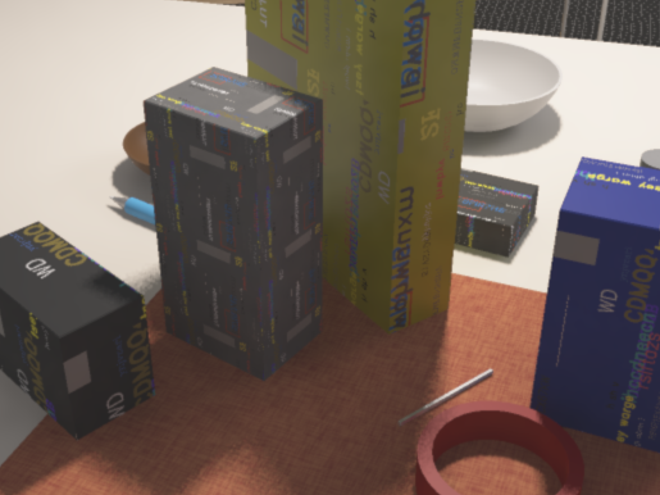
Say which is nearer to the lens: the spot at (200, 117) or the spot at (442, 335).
spot at (200, 117)
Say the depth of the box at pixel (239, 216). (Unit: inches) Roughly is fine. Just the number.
23
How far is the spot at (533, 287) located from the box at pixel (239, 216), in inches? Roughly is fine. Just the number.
10
